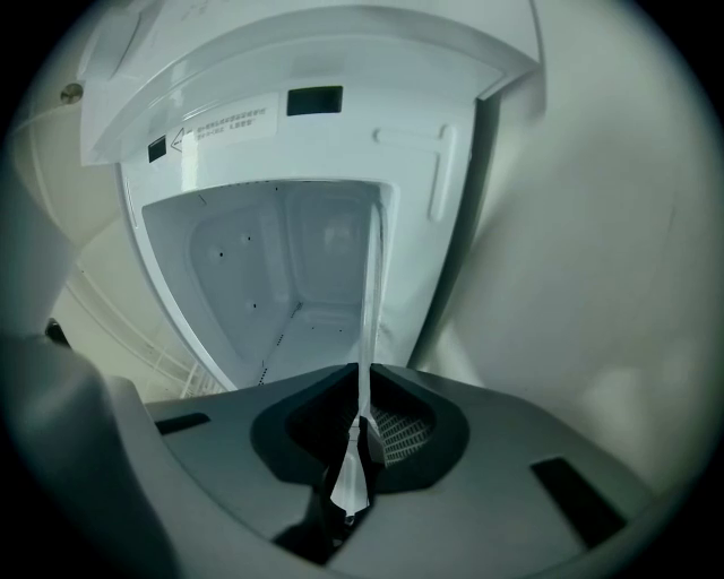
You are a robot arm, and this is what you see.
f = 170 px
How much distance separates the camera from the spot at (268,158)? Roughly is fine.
roughly 6 centimetres
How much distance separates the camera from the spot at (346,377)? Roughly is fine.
roughly 9 centimetres
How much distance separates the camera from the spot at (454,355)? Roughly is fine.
roughly 10 centimetres
